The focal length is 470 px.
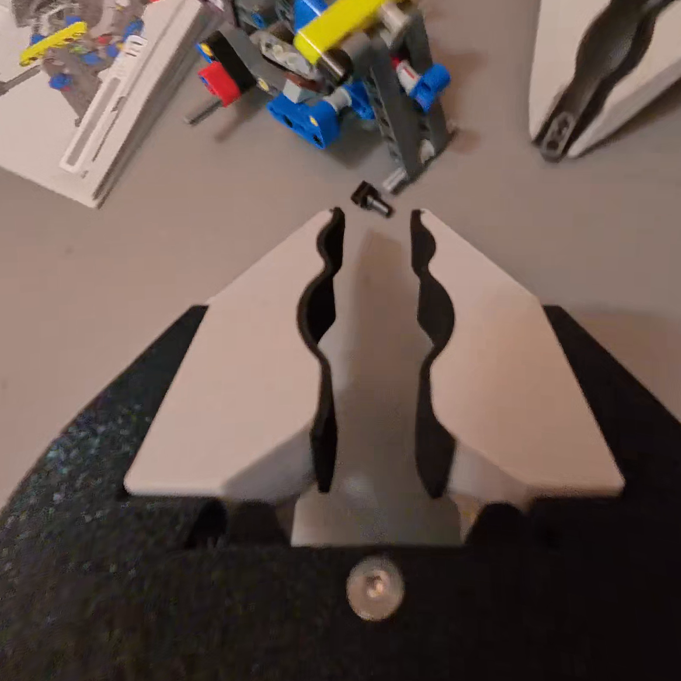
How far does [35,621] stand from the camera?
5.9cm

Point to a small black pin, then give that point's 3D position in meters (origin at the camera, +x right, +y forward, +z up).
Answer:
[371,198], at (0.012, 0.168, 0.054)

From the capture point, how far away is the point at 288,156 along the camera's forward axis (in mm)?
181

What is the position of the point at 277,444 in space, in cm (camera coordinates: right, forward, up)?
(-0.9, 7.3, -1.4)

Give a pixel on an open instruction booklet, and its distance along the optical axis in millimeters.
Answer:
(62,67), 191 millimeters

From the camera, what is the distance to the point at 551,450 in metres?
0.069

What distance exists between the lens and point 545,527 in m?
0.065

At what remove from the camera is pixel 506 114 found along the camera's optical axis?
16.9 cm

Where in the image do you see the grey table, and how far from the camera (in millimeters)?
(1, 310), 190 millimeters

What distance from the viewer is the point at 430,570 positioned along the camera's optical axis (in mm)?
56

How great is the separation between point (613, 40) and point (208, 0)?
157 mm

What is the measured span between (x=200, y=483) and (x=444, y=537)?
0.110 metres

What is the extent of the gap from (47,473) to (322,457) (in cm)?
3.8

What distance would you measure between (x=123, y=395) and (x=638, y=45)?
175 mm

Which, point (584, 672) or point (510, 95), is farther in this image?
point (510, 95)

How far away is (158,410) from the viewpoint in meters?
0.079

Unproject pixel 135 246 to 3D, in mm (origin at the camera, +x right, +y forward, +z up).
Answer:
(-78, 186, 38)

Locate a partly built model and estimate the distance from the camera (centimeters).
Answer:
[334, 31], 11.4 centimeters

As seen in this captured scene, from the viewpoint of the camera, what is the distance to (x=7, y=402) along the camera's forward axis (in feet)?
0.608
